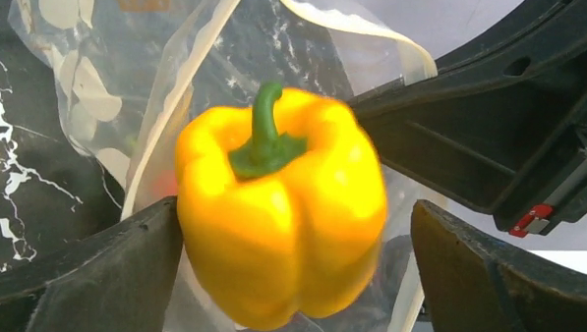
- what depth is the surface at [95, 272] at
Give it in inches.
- 3 inches
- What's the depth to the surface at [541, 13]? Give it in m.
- 0.15 metres
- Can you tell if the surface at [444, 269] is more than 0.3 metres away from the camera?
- No
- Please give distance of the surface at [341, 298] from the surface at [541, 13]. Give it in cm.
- 13 centimetres
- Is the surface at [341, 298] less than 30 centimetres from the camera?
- Yes
